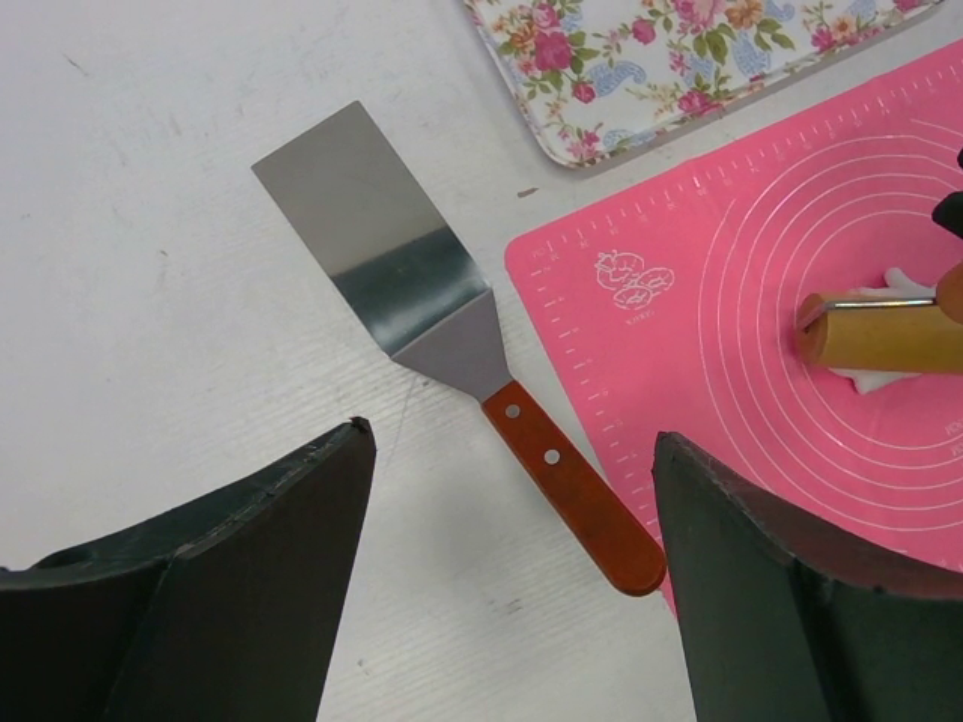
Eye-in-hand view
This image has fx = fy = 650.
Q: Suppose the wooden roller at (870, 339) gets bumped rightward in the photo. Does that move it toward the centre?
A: No
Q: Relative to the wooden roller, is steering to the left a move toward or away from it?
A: Away from
